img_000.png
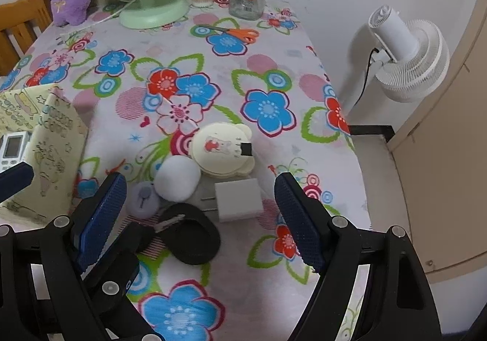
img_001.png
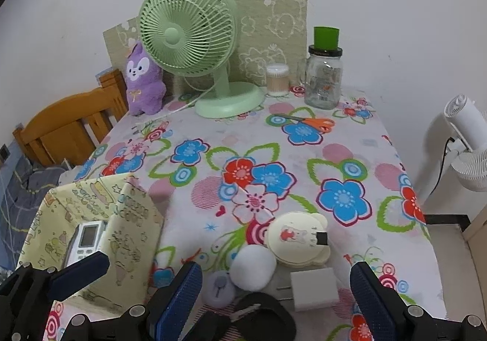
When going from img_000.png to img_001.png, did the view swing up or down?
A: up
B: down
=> A
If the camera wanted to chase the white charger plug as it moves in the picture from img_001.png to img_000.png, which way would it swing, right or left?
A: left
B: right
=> A
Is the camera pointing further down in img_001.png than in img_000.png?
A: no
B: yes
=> A
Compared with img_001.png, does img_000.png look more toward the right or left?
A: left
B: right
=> B
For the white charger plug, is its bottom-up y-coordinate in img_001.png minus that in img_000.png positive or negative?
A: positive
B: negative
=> B
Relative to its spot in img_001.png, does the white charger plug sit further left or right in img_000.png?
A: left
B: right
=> A
